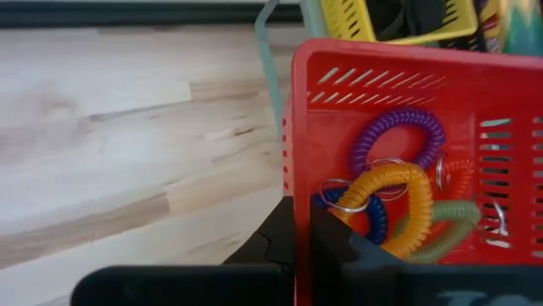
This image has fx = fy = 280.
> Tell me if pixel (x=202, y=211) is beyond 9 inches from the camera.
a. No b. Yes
b
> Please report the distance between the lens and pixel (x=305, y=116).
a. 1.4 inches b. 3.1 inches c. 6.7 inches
b
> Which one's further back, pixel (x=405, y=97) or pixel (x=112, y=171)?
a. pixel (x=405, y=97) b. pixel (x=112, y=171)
b
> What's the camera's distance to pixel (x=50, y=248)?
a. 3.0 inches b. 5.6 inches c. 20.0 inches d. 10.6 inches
d
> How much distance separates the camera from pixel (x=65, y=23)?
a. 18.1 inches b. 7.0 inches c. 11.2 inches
c
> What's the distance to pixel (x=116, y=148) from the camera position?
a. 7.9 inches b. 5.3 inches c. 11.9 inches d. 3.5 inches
c
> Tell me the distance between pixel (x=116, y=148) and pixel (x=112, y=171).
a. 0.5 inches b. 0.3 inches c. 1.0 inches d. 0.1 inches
c
